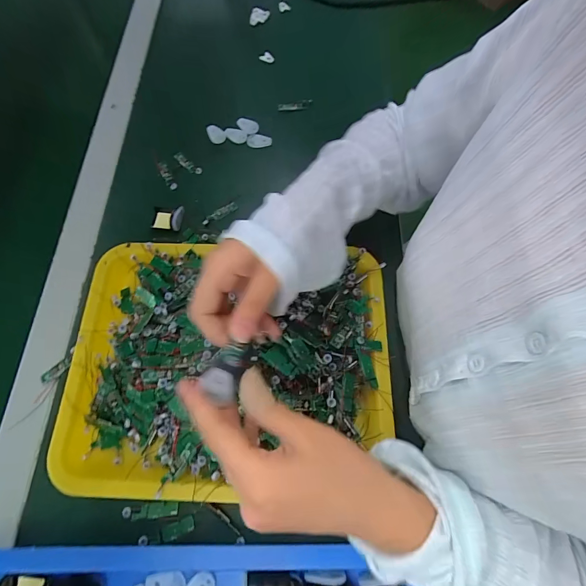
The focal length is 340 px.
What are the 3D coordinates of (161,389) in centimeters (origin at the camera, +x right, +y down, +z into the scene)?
(-13.0, 9.5, 33.1)

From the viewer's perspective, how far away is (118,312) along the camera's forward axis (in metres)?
0.39

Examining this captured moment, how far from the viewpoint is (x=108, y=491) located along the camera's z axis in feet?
1.02

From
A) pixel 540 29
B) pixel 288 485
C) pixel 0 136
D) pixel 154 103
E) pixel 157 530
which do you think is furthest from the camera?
pixel 0 136

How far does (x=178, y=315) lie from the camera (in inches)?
13.96

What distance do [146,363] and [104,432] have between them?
3.34 inches

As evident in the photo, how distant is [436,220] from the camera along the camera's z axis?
27.2 cm

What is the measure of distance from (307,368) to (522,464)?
178 millimetres

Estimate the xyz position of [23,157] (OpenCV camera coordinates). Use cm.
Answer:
(-95.0, -47.7, 113.8)

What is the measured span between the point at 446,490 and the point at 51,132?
1.41 metres

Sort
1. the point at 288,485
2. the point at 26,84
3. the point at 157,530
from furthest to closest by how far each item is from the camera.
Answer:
the point at 26,84, the point at 157,530, the point at 288,485

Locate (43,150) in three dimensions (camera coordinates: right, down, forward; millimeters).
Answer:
(-871, -497, 1133)

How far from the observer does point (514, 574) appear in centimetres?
21.8

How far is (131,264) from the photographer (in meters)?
0.40

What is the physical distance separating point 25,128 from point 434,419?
55.64 inches

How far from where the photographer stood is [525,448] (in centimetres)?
19.8

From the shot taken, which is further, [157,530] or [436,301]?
[157,530]

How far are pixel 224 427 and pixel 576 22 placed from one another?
0.980 ft

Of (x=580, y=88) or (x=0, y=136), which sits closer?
(x=580, y=88)

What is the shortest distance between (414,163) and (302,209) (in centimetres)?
14.9

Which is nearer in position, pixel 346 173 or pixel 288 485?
pixel 288 485

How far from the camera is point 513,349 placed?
20.2cm

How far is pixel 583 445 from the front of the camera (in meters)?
0.18
